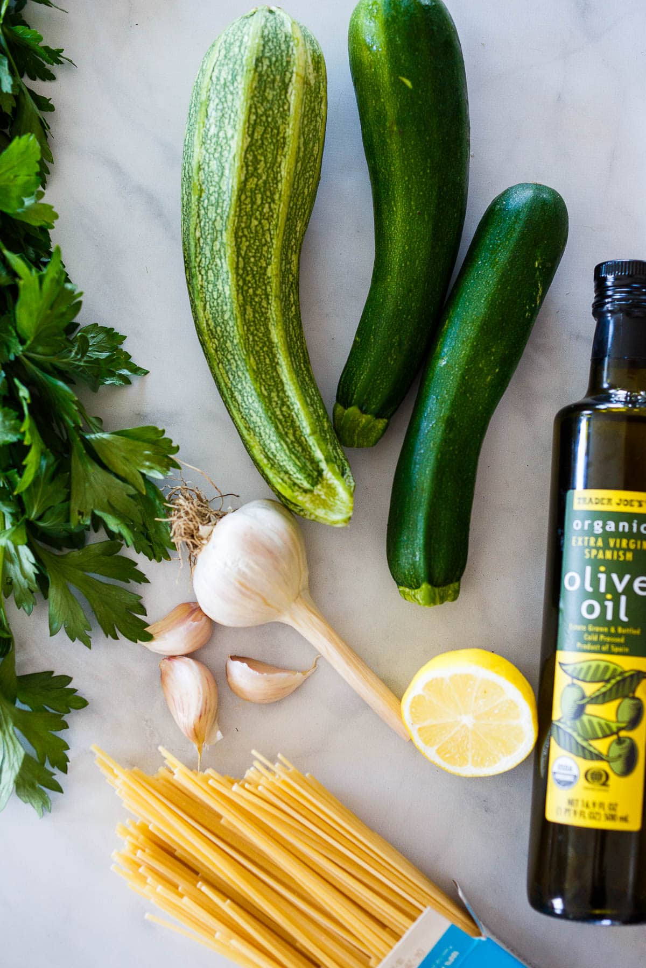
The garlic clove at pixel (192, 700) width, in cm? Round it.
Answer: Best guess: 2 cm.
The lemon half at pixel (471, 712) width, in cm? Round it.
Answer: Best guess: 5 cm.
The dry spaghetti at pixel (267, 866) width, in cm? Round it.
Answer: Best guess: 8 cm.
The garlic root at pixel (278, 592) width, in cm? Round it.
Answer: Best guess: 4 cm.
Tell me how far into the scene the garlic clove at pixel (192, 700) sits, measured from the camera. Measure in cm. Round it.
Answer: Depth: 46 cm.
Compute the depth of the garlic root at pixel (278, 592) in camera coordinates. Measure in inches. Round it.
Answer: It's about 18 in away.
